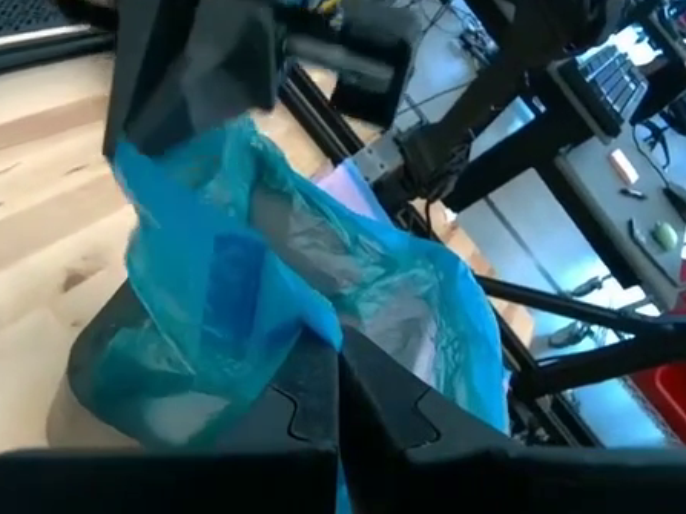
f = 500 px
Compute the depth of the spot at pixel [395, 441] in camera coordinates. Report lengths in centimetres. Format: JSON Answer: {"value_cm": 6}
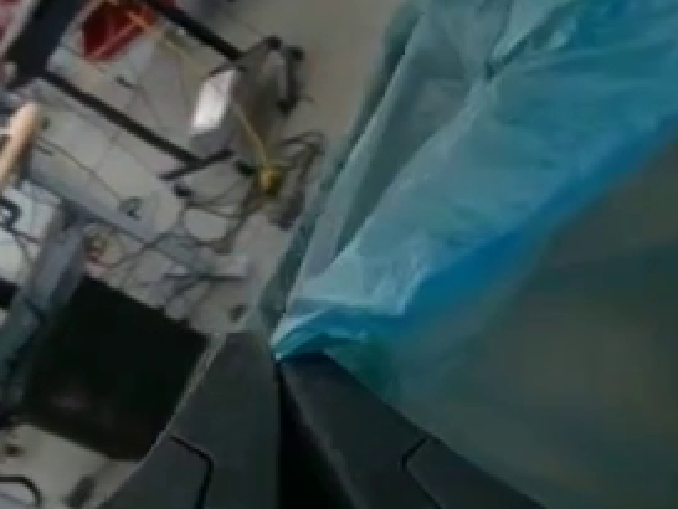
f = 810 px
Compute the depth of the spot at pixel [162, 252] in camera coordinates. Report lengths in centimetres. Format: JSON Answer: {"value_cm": 273}
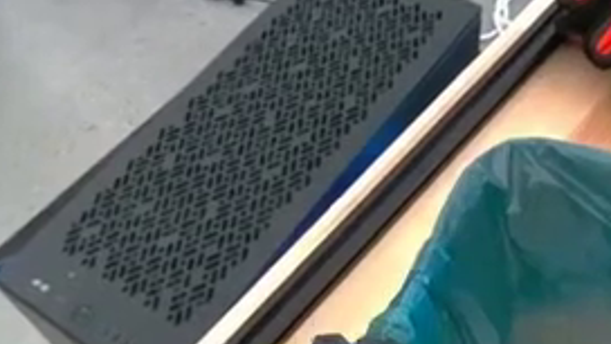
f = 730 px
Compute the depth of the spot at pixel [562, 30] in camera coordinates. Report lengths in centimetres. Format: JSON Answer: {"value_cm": 53}
